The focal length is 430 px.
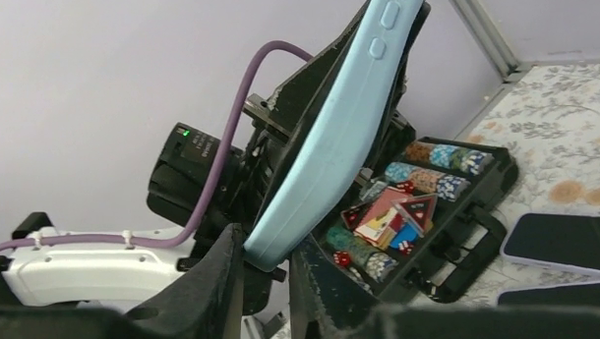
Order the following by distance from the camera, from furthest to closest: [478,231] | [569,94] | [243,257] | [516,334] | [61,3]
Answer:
[569,94] → [61,3] → [478,231] → [243,257] → [516,334]

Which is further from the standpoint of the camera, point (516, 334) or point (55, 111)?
point (55, 111)

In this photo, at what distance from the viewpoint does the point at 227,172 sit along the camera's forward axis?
288 millimetres

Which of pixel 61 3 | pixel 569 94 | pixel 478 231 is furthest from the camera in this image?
pixel 569 94

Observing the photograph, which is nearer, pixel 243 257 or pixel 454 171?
pixel 243 257

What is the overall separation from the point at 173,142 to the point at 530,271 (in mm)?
450

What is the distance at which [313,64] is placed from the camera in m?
0.208

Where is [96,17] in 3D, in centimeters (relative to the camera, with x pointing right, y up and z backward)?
(-32.5, 24.4, -66.0)

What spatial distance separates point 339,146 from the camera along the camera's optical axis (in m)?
0.098

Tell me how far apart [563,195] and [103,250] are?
552 mm

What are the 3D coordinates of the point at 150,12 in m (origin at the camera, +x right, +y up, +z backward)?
(-0.246, 0.257, -0.684)

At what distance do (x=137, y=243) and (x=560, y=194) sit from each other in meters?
0.524

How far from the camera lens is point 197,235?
1.022ft

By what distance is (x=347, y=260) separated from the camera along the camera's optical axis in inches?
25.90

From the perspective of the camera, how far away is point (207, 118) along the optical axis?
0.747 metres

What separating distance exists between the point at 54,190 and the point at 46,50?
0.749ft

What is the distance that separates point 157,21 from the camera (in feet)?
2.265

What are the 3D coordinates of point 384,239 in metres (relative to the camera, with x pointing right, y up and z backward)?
(0.122, -0.103, -0.636)

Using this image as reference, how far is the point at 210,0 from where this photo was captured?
71.0 cm

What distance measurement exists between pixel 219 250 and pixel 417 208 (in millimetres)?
551

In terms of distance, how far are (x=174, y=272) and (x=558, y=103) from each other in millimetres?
653

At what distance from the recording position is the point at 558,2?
27.76 inches

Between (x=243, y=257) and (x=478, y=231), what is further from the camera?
(x=478, y=231)
